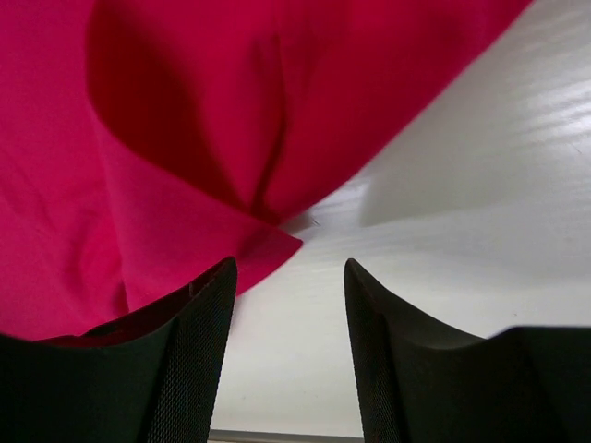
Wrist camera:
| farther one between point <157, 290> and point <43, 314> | point <43, 314> |
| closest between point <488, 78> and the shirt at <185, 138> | point <488, 78> |
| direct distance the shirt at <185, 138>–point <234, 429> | 28.2 centimetres |
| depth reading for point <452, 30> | 10.1 centimetres |
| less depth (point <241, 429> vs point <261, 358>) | point <261, 358> |
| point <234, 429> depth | 32.1 centimetres |
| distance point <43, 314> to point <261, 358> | 18.0 centimetres |
